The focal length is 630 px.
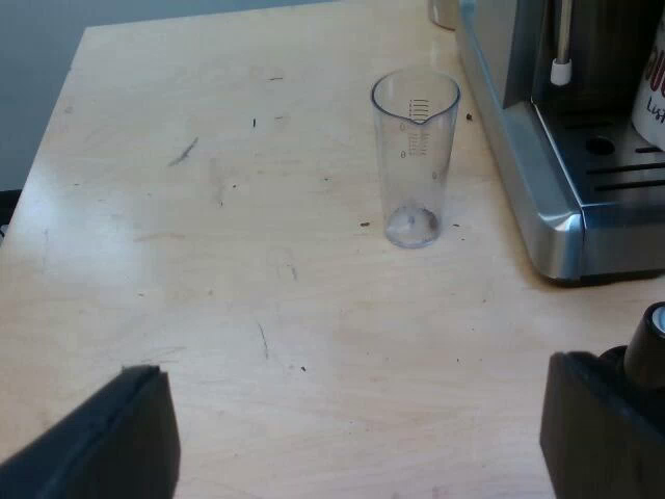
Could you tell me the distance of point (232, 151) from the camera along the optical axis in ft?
1.716

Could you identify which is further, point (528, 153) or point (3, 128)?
point (3, 128)

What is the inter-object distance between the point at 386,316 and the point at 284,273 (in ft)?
0.257

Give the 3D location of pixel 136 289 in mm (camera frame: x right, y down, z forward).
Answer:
(-139, 16, 430)

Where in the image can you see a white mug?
(650, 104)

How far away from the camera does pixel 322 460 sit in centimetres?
34.0

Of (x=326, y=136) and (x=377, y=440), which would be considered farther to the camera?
(x=326, y=136)

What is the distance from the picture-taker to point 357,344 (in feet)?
1.269

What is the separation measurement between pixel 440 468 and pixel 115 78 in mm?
480

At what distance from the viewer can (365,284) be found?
16.47 inches

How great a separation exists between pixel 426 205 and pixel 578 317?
117 mm

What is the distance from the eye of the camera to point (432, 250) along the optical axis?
0.434 m

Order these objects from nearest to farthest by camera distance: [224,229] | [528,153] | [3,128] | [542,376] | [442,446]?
[442,446] → [542,376] → [528,153] → [224,229] → [3,128]

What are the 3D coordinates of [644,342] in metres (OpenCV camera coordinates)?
(0.148, 0.038, 0.309)

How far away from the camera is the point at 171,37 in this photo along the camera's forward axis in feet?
2.149

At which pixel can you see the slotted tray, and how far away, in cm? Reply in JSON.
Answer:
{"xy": [623, 173], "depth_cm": 38.9}

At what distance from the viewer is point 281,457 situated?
342 mm

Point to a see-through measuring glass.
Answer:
(416, 156)

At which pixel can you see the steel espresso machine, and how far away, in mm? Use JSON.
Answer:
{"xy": [540, 176], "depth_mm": 400}

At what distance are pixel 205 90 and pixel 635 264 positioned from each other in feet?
1.306

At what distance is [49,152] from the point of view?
0.540 meters
